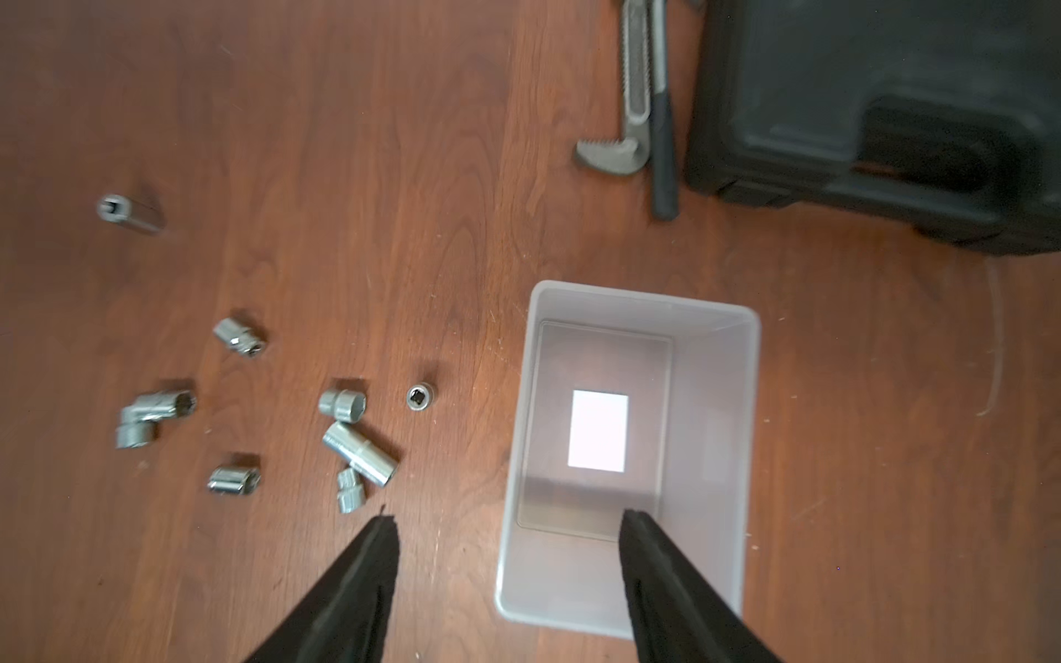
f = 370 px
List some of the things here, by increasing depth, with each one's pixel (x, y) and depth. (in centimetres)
1. silver metal socket: [351, 496], 23.7 cm
2. silver metal socket: [358, 451], 23.9 cm
3. silver metal socket: [229, 479], 24.0 cm
4. silver metal socket: [346, 406], 24.0 cm
5. silver metal socket: [136, 428], 24.6 cm
6. silver metal socket: [421, 395], 25.1 cm
7. silver metal socket: [238, 337], 25.3 cm
8. black handled tool: [663, 158], 26.0 cm
9. metal pipe wrench: [628, 155], 26.4 cm
10. silver metal socket: [114, 209], 26.8 cm

